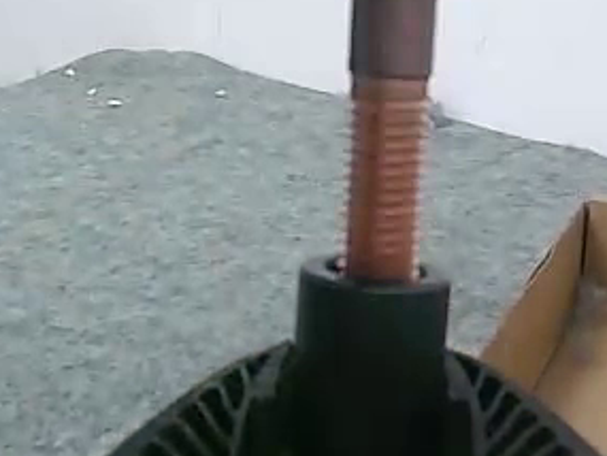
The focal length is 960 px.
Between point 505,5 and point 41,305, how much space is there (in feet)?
0.95

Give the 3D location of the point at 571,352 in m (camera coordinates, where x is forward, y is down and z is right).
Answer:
(0.338, 0.044, 0.095)

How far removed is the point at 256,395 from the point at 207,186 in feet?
1.16

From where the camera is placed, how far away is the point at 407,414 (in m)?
0.11

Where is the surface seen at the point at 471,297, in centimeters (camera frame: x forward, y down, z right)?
(38.0, 2.8, 6.7)

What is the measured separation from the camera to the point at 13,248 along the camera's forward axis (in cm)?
41.9

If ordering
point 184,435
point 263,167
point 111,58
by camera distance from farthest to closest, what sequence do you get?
1. point 111,58
2. point 263,167
3. point 184,435

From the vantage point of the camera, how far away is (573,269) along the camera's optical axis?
0.35 m

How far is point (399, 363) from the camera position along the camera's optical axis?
110 mm

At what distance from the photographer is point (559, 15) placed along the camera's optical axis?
49.3 centimetres

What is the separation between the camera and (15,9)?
0.79 meters

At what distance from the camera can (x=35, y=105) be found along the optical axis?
588 mm

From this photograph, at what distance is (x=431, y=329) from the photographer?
0.11m

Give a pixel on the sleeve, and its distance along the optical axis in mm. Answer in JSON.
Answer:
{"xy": [361, 414], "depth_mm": 112}

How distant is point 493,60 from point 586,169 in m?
0.09

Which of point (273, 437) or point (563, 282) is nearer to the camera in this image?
point (273, 437)

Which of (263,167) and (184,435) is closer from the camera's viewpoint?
(184,435)

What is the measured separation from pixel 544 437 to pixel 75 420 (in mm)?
232
